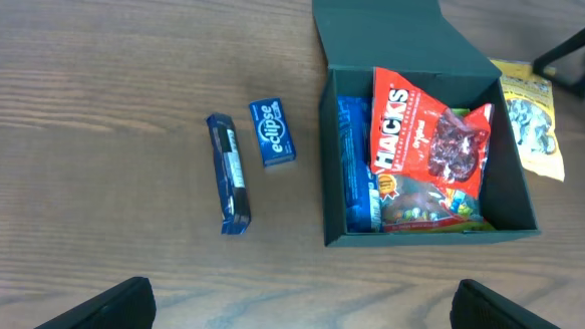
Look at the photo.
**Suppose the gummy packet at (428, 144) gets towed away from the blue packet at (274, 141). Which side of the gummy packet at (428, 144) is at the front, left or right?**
right

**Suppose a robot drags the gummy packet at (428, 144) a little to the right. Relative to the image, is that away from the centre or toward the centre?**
away from the centre

